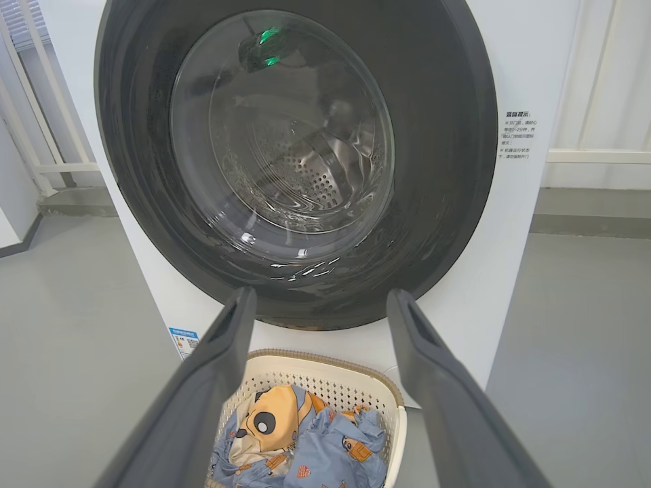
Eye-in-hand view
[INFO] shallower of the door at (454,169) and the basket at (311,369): the door
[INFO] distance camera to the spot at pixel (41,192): 1.498 metres
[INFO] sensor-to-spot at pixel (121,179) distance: 0.444 metres
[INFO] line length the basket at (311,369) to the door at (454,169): 0.386 metres
